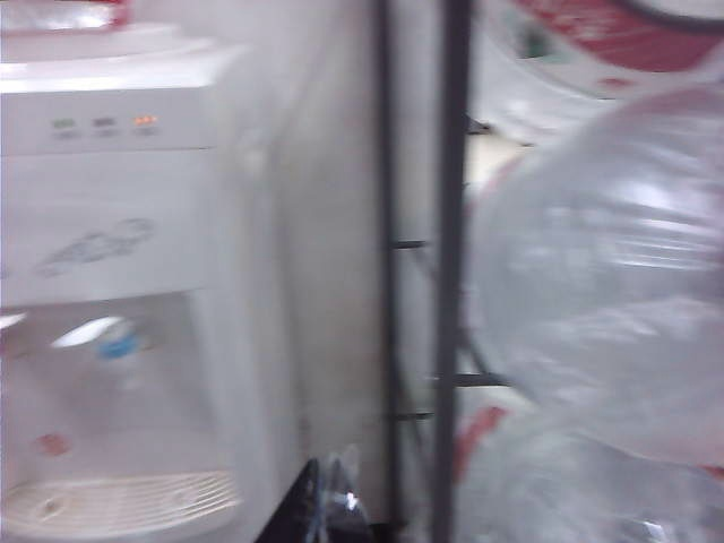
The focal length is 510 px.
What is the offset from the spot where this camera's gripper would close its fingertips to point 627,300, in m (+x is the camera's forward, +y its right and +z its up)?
(0.187, 0.150, 0.021)

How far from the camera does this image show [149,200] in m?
0.350

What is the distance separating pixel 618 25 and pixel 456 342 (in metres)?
0.226

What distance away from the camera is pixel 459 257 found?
0.346 m

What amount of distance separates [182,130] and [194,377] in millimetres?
226

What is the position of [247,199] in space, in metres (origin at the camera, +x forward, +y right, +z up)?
(0.416, -0.098, 0.057)

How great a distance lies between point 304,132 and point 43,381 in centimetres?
38.4

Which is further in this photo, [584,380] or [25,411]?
[25,411]

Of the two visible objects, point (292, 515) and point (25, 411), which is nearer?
point (292, 515)

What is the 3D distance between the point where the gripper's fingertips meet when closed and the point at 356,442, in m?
0.819

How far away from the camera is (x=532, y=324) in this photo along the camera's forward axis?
1.060ft

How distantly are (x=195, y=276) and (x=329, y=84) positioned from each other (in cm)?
33.5

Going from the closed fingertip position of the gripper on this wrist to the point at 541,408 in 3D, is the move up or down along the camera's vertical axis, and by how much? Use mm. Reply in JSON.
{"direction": "down", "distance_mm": 55}

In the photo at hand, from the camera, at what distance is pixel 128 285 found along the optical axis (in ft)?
1.227

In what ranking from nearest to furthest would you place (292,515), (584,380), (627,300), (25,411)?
(292,515) < (627,300) < (584,380) < (25,411)

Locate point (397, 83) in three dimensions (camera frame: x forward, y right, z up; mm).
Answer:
(606, 34, 220)

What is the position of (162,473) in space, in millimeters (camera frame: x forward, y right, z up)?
(512, -204, -202)

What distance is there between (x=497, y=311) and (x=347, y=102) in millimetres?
367

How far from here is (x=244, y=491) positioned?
0.488 metres

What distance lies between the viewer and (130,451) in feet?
1.631

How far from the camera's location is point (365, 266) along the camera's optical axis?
0.722 meters

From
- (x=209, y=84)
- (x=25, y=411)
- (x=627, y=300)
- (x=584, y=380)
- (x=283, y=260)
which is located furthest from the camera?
(x=283, y=260)

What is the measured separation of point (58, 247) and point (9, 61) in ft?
0.448

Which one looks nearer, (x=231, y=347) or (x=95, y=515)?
(x=231, y=347)

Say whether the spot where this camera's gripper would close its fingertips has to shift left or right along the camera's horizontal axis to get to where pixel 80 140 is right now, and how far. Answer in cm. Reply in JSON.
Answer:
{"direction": "left", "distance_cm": 17.4}

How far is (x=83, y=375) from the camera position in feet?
1.481

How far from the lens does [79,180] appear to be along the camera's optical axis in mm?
340
